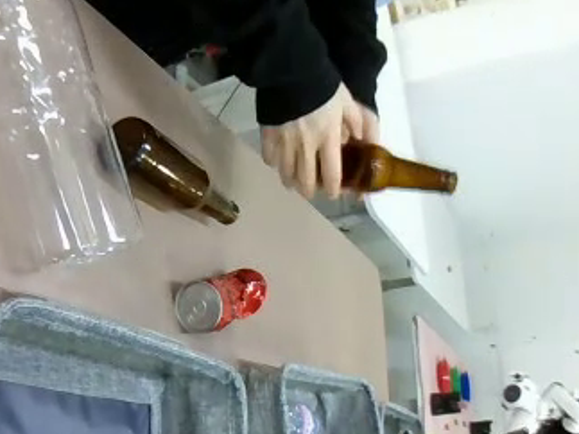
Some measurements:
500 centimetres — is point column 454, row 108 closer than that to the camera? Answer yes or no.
Yes.
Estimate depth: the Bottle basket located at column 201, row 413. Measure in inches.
Looks like 21.2 inches.
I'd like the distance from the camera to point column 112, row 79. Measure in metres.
Estimated at 0.601 metres.
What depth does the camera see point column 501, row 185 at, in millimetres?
I'd estimate 3089 millimetres.
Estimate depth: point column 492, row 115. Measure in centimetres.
Depth: 253.6 centimetres.
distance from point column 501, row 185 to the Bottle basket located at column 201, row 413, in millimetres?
approx 2803 millimetres
